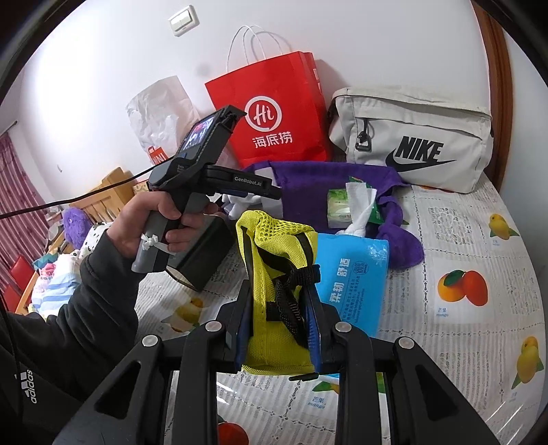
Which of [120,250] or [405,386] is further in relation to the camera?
[120,250]

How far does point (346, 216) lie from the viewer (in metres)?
0.296

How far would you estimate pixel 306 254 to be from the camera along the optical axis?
0.112 m

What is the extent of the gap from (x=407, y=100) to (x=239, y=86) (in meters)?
0.334

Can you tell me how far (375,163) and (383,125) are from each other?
0.079 meters

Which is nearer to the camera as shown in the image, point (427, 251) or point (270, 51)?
point (427, 251)

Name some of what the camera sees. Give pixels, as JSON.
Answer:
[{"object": "fruit-print tablecloth", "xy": [456, 329]}]

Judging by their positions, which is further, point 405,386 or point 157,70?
point 157,70

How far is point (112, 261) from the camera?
0.624 ft

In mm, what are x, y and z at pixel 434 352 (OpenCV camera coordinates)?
(166, 127, 151)

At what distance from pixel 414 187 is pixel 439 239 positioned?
0.141 metres

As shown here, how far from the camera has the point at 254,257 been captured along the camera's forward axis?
0.370 feet

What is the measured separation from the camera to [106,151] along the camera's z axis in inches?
30.45

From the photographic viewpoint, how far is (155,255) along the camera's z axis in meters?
0.211

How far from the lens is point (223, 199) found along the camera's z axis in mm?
405

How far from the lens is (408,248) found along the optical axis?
236mm

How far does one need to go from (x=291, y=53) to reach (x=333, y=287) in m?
0.406

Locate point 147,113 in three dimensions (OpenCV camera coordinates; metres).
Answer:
(-0.307, -0.280, 0.363)
